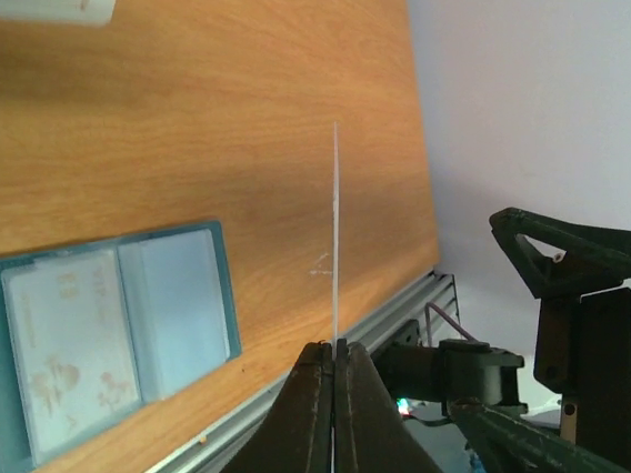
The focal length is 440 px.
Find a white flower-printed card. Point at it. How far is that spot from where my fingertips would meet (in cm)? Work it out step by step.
Where the fingertips would meet: pixel (333, 366), depth ≈ 9.5 cm
White flower-printed card: pixel (63, 301), depth ≈ 22.1 cm
Forward = object depth - fingertip depth = 22.1 - 9.5 = 12.6 cm
Right of the fingertips ≈ -13.7 cm
Down from the fingertips ≈ 1.2 cm
Straight-line distance = √(forward² + right² + down²) = √(12.6² + (-13.7)² + 1.2²) = 18.7 cm
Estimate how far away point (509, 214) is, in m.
0.21
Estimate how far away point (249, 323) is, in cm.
34.7
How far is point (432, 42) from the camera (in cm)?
75.0
